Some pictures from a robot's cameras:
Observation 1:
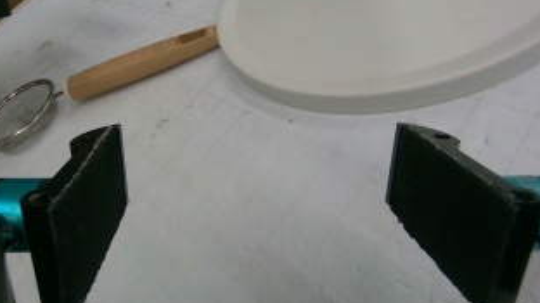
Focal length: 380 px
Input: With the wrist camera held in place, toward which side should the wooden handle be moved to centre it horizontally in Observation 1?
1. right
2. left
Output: 1. right
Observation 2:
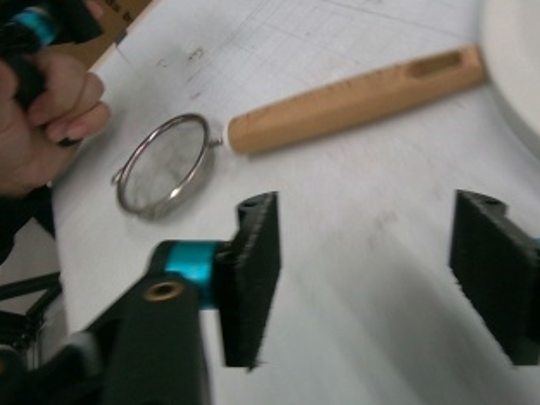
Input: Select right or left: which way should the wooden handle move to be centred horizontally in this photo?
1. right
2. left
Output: 2. left
